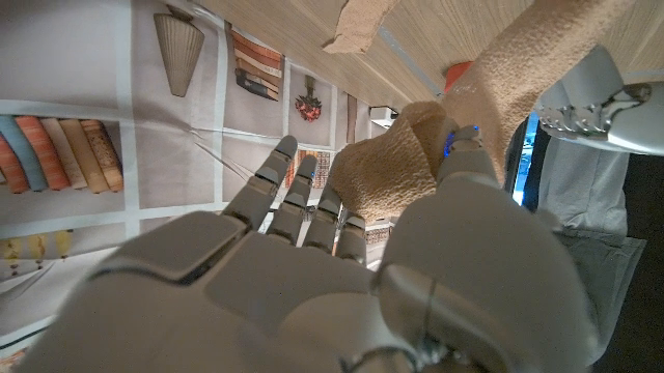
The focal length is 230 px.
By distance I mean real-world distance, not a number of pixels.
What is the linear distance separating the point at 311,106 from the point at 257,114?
0.18 meters

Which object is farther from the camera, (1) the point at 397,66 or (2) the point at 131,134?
(1) the point at 397,66

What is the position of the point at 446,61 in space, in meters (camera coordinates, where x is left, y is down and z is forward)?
(-0.237, -0.263, 0.495)

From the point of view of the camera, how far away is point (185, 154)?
17.73 inches

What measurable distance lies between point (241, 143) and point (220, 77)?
129mm

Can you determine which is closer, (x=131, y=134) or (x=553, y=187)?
(x=131, y=134)

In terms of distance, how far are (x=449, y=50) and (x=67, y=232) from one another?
701 millimetres

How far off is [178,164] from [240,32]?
28.9cm

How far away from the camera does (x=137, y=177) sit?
394mm

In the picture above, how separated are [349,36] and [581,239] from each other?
1.25m

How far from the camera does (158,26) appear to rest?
0.39 metres

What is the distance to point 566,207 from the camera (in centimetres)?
102.3

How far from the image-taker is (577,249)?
98.7cm

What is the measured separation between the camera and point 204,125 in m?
0.48

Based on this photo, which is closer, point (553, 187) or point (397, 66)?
point (397, 66)

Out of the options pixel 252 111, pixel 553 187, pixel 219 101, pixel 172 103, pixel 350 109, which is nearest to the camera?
pixel 172 103

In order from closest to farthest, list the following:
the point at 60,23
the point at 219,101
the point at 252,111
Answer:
the point at 60,23
the point at 219,101
the point at 252,111

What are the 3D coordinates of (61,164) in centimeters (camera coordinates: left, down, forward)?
(40.1, -4.1, 33.7)

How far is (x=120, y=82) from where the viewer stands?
378 mm

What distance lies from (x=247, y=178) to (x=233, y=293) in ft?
1.77

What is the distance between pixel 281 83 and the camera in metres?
0.58

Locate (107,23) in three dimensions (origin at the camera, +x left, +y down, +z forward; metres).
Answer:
(0.344, -0.237, 0.347)

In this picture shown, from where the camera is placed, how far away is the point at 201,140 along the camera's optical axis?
1.558ft
